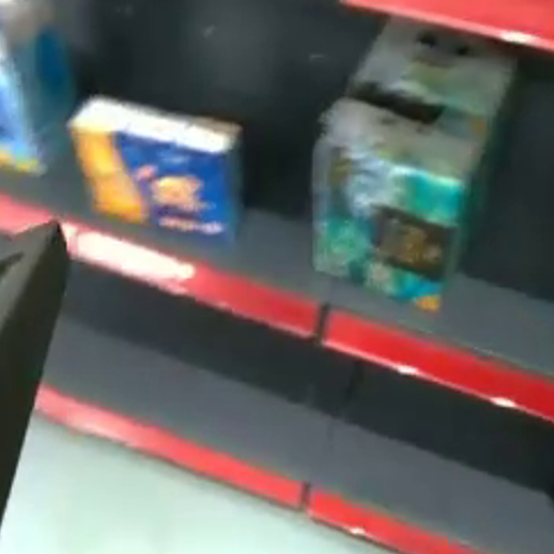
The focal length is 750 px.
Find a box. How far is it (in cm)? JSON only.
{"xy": [159, 157], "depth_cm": 77.2}
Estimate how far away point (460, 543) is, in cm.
102.9
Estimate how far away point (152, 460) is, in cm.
122.9
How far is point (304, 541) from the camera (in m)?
1.16
